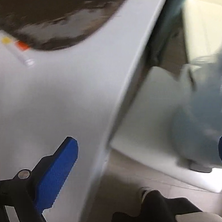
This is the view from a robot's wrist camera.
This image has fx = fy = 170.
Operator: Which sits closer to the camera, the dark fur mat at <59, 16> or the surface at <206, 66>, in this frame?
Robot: surface at <206, 66>
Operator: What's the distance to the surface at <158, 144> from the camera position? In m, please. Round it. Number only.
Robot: 0.47
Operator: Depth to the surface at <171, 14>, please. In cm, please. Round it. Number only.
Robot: 52
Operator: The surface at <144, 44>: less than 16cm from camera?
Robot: No.
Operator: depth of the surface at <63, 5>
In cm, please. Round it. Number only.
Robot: 29
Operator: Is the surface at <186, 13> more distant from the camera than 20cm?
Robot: Yes.
